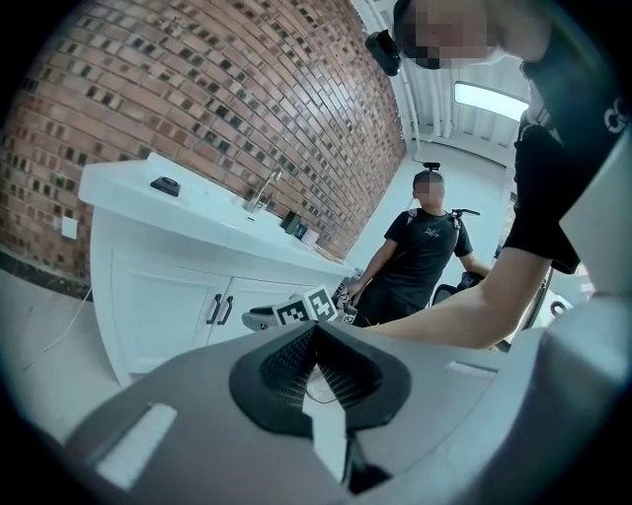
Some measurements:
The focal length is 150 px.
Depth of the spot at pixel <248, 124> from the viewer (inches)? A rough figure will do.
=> Maybe 21 in.
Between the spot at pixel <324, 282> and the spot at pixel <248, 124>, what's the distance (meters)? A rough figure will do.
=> 0.84 m
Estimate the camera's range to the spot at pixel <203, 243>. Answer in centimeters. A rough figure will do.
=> Looks like 28 cm.
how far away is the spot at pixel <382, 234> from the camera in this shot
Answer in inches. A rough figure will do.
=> 66 in from the camera.
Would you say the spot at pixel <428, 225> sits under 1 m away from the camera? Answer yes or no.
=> yes
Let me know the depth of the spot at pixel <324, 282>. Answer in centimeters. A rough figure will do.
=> 72 cm or so.
